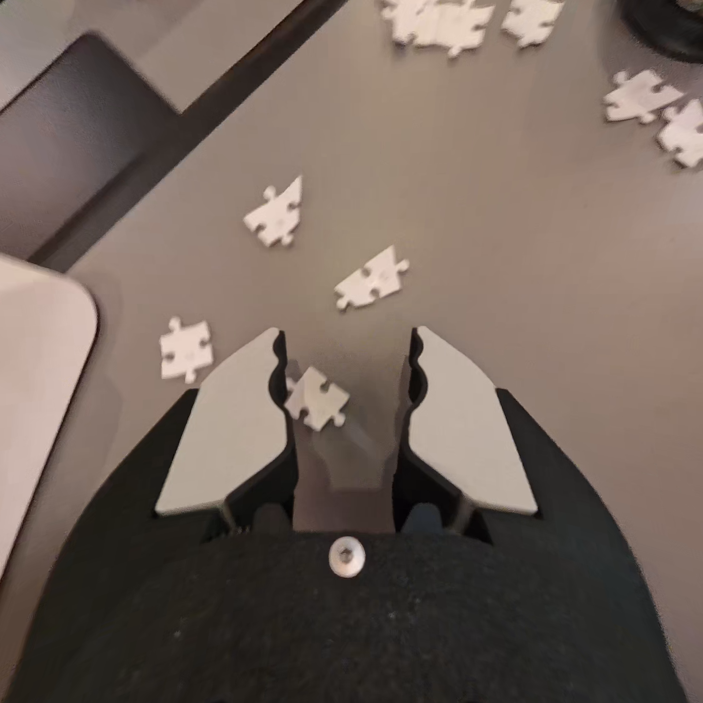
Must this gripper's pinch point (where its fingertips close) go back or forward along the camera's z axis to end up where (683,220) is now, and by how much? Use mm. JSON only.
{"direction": "forward", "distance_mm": 22}

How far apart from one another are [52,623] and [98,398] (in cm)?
16.7

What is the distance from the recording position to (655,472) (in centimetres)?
15.4

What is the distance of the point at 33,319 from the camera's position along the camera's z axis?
17.7cm

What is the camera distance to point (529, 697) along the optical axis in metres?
0.036

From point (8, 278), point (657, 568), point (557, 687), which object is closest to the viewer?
point (557, 687)

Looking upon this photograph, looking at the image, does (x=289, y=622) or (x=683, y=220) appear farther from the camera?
(x=683, y=220)

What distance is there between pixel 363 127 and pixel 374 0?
0.087m

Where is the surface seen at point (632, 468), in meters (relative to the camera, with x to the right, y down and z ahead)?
(0.147, 0.062, 0.155)

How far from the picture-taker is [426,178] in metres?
0.176

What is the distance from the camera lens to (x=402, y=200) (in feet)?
0.577

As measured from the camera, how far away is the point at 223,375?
0.313 ft

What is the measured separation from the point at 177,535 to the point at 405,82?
0.809 ft

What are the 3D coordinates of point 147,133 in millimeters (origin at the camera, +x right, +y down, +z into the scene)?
(-131, -139, 189)

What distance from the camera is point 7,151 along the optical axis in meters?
0.193

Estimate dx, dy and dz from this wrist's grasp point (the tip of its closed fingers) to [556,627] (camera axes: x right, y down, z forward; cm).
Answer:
(3.0, 4.9, -10.1)

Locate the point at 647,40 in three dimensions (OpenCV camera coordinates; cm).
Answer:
(17.5, -18.3, 17.4)

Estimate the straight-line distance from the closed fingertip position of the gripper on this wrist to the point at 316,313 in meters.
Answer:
0.037

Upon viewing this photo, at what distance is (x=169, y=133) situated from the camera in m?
0.188

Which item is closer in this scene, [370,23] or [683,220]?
[683,220]

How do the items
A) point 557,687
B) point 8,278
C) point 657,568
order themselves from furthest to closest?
point 8,278
point 657,568
point 557,687

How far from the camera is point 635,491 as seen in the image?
0.504ft

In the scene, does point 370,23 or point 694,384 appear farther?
point 370,23

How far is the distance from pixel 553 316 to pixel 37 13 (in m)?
0.391

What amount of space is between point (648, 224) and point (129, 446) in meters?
0.322

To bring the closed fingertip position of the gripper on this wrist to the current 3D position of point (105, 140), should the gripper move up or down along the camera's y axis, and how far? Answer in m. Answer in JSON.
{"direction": "up", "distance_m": 0.126}
